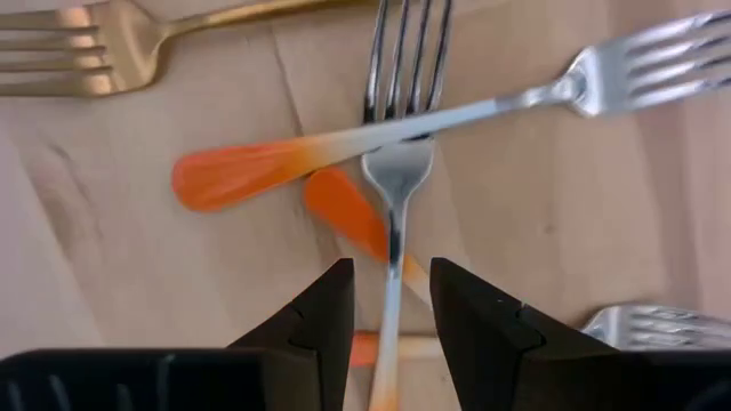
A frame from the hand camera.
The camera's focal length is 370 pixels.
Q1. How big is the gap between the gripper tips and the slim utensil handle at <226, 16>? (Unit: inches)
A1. 3.8

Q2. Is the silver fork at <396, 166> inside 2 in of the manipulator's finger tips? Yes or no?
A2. yes

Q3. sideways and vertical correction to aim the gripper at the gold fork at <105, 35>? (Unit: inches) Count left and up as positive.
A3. (3.6, 2.6)

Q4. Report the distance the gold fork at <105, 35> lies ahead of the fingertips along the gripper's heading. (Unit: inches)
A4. 1.2

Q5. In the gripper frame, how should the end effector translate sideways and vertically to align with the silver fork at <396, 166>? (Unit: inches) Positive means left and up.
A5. (-0.1, 0.9)

